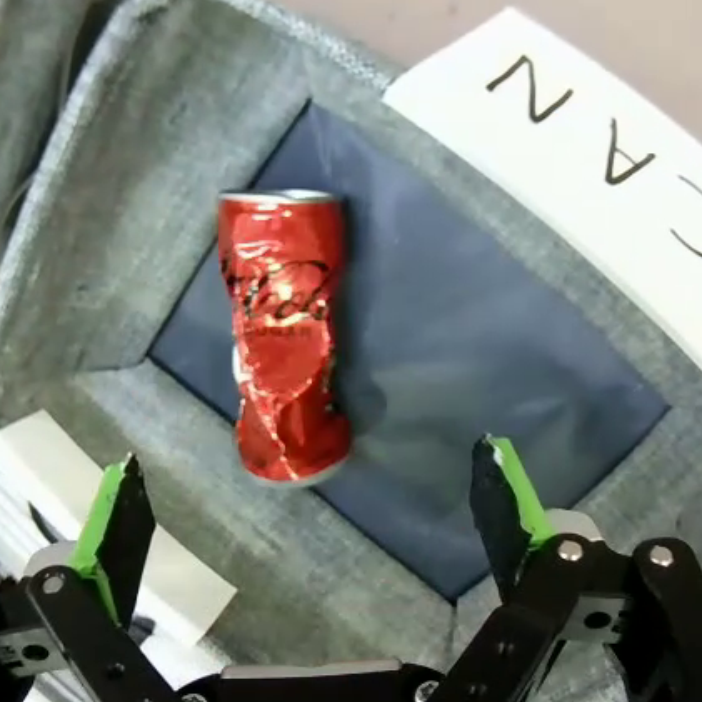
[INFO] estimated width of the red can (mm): 42
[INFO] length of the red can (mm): 123
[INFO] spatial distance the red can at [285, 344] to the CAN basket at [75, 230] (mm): 102
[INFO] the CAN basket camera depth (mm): 248
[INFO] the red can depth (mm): 247
